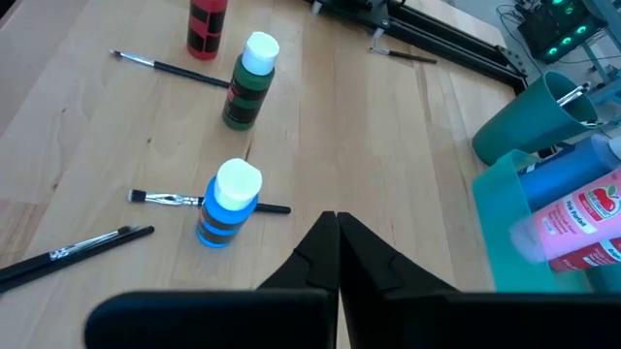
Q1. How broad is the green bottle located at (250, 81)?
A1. 3.2 centimeters

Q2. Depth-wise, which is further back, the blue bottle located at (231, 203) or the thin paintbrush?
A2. The thin paintbrush

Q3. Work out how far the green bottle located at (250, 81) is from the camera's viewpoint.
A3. 26.1 centimeters

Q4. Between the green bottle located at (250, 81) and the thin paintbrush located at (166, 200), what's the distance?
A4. 12.0 centimeters

